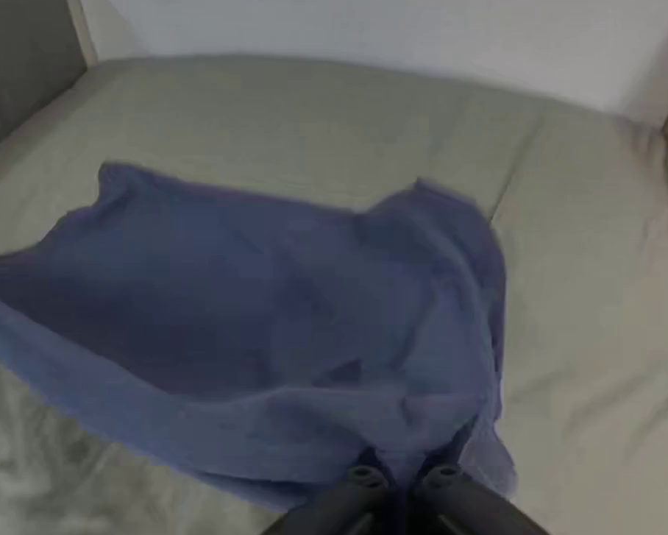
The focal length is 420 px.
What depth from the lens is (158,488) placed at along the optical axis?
330 mm

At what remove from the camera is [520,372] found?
0.373m

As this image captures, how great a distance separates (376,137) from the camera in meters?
0.638

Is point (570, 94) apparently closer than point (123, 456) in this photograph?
No

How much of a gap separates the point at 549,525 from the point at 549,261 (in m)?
0.304

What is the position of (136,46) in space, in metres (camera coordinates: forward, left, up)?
(0.994, 0.571, 0.604)

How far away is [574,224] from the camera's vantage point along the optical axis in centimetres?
49.7

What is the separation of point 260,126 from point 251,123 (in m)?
0.021

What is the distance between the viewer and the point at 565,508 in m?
0.285

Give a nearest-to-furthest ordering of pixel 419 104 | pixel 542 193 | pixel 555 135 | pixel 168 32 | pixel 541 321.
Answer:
pixel 541 321, pixel 542 193, pixel 555 135, pixel 419 104, pixel 168 32

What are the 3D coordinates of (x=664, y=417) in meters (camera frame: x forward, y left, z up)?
(0.317, -0.334, -0.157)

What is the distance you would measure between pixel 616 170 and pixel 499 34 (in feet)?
1.162

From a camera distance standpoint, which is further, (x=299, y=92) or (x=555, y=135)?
(x=299, y=92)

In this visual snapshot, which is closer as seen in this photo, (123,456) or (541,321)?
(123,456)

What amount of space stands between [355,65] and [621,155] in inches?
22.39

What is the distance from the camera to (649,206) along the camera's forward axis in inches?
20.25

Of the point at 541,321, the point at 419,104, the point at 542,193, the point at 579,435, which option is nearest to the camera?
the point at 579,435

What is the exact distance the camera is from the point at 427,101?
71.4 cm

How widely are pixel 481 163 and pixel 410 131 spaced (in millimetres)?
130

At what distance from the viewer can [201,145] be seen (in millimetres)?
662

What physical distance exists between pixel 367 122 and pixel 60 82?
0.912 metres

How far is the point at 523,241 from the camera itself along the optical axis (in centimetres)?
48.2

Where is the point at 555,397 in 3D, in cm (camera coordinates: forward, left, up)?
(35.2, -21.1, -12.8)
